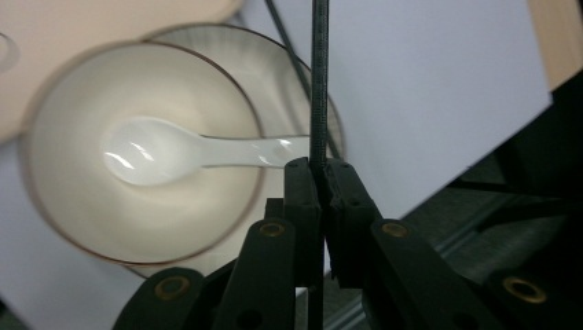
**How far is it from the spot at pixel (147, 113) over to the spot at pixel (382, 277)? Measure in inches. Tell me briefly.**
About 6.7 in.

**How far apart are the spot at pixel (129, 263) and the spot at pixel (443, 98) in real space, point to point? Measure in inches. Tell me briefly.**
Just about 10.9 in.

**The spot at pixel (382, 277) is it farther from camera than the spot at pixel (271, 36)?**
nope

**Tell me if the spot at pixel (129, 263) is nearer to the camera than 10 in.**
yep

